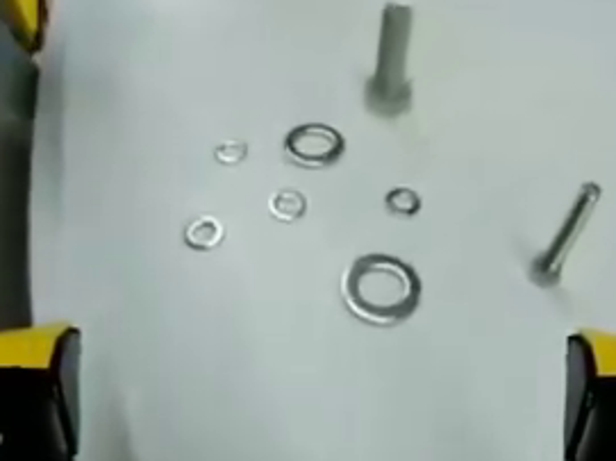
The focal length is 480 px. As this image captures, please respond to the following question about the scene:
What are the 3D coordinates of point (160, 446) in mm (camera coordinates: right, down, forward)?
(-56, 87, 171)

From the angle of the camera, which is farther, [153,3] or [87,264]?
[153,3]

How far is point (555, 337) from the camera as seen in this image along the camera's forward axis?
7.74 inches

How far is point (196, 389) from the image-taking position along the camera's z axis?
0.187 meters

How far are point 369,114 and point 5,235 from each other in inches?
9.17

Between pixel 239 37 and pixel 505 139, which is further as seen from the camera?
pixel 239 37

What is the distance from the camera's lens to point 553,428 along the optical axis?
17.1 centimetres

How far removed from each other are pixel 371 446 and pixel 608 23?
0.454 meters

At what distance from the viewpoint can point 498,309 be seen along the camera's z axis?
0.208 m

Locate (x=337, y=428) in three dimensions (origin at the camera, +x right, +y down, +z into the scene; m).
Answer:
(0.011, 0.078, 0.178)

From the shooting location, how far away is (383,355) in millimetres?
197

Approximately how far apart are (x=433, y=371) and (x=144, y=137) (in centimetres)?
21.0

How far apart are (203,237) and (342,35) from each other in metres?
0.215

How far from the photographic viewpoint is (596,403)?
6.6 cm

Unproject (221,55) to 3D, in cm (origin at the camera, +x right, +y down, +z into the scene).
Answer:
(-6.5, -12.9, 33.9)

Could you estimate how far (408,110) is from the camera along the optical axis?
0.974ft

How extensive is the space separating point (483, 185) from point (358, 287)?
97mm

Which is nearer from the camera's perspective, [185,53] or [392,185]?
[392,185]

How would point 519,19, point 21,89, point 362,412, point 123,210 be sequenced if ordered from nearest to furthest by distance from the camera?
point 362,412 → point 123,210 → point 21,89 → point 519,19

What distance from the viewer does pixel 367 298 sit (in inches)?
8.43

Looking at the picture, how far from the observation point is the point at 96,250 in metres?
0.227

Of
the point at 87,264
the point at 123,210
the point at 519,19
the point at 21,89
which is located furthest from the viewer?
the point at 519,19

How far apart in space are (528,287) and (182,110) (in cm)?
23.0
